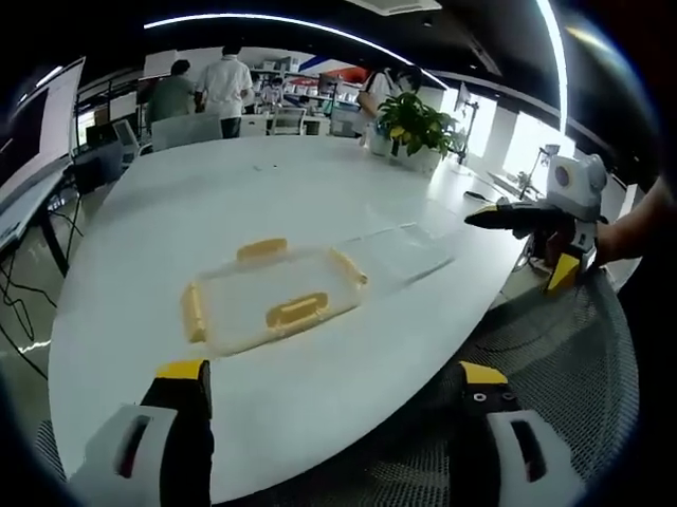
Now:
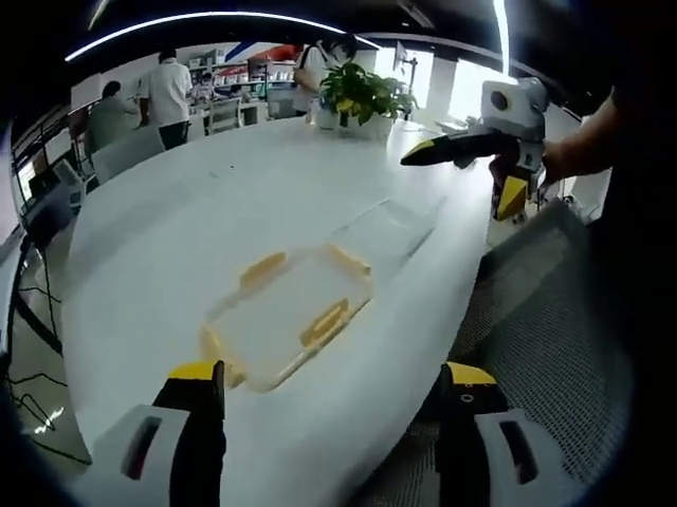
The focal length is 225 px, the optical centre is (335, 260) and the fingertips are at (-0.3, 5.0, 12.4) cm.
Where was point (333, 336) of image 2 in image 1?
[306, 328]
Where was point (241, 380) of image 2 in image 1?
[202, 339]
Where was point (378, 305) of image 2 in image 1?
[364, 314]
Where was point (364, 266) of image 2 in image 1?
[360, 274]
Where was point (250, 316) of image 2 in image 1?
[235, 287]
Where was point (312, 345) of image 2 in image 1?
[277, 328]
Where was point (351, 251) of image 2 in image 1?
[355, 260]
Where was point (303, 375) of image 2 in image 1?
[260, 353]
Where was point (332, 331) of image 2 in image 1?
[304, 322]
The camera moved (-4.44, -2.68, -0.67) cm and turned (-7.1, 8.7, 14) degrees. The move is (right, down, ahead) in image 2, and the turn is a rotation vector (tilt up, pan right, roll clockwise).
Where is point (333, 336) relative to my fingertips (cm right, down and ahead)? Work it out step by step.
Match in image 1: (306, 328)
Lens distortion: small
Without the rotation = (306, 328) rotated by (7.1, -8.7, -14) degrees = (286, 309)
Parallax in x = 286 - 333 = -47 px
Pixels from centre = 286 - 335 = -49 px
Depth = (focal length * move right - pixels from centre * move ahead) / parallax = (225 * (-4.44) - (-49) * (-0.67)) / (-47) = (-999 - 32.83) / (-47) = -1031.83 / (-47) = 22.0 cm
Right of the camera: about -0.2 cm
Down from the camera: about 7.7 cm
From the fingertips = (right, down, depth) - fingertips = (-0.2, 7.7, 22.0) - (-0.3, 5.0, 12.4) = (0.1, 2.7, 9.6) cm
Would closing now pinch that exact spot? no
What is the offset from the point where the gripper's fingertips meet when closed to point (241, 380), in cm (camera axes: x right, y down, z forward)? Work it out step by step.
Match in image 1: (202, 339)
Lens distortion: too large to triangulate
Depth: about 16.9 cm
Right of the camera: about -8.5 cm
Down from the camera: about 10.9 cm
From the fingertips = (right, down, depth) - fingertips = (-8.5, 10.9, 16.9) - (-0.3, 5.0, 12.4) = (-8.2, 5.9, 4.5) cm
Would closing now pinch that exact spot? no
